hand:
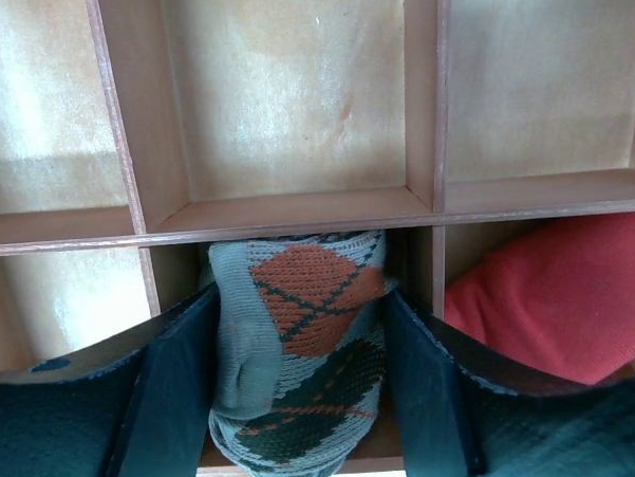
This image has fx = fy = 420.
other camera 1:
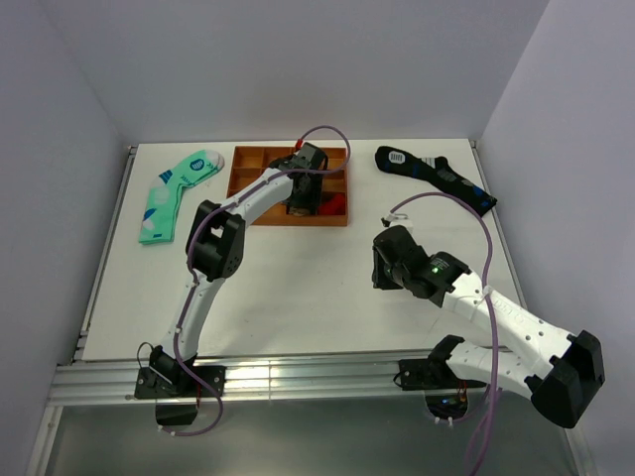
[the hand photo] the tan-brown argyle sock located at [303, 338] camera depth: 116 millimetres
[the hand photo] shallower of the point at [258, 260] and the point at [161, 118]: The point at [258, 260]
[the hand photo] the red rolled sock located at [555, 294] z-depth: 132 millimetres
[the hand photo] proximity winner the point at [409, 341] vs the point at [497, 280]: The point at [409, 341]
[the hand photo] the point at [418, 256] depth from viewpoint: 136 millimetres
